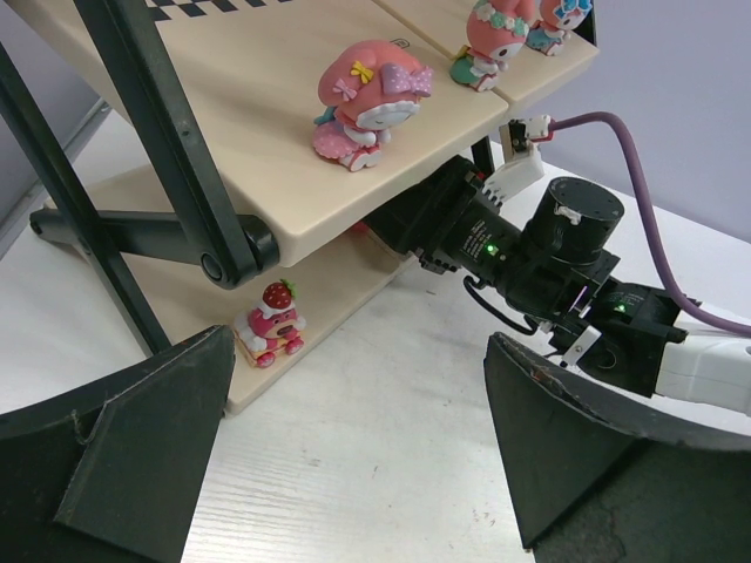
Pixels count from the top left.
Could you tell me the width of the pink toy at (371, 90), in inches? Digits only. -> 1.5
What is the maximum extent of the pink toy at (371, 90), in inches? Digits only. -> 2.4
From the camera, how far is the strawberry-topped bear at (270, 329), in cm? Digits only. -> 34.8
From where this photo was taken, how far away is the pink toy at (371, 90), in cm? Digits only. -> 19.4
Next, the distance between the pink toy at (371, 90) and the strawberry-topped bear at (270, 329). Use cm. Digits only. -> 20.7
